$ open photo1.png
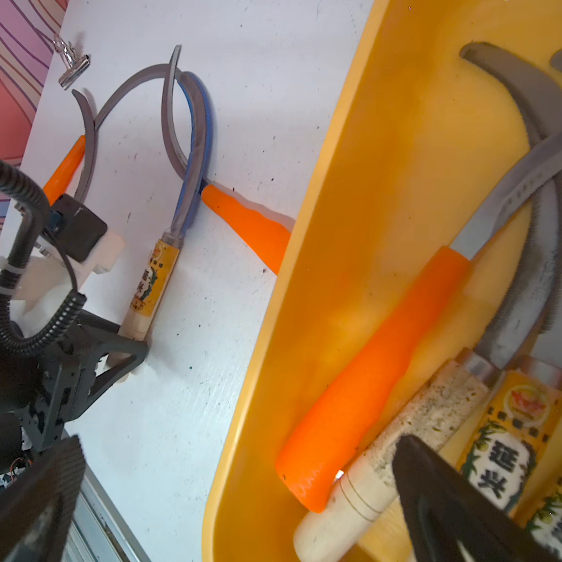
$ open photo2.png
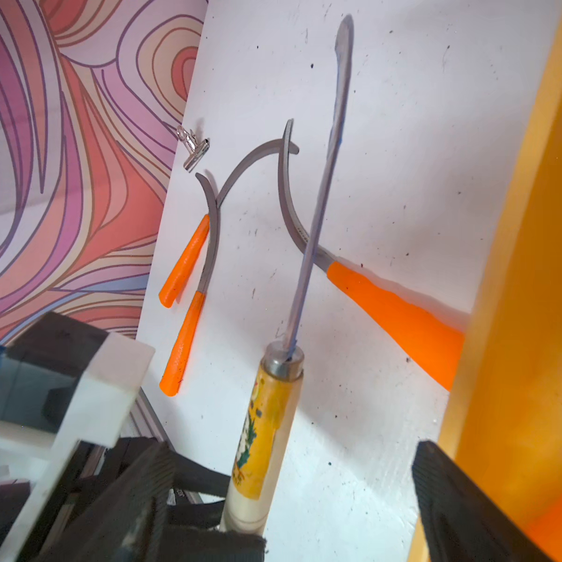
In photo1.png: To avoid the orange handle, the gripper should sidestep left.
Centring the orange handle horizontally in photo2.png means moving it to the right.
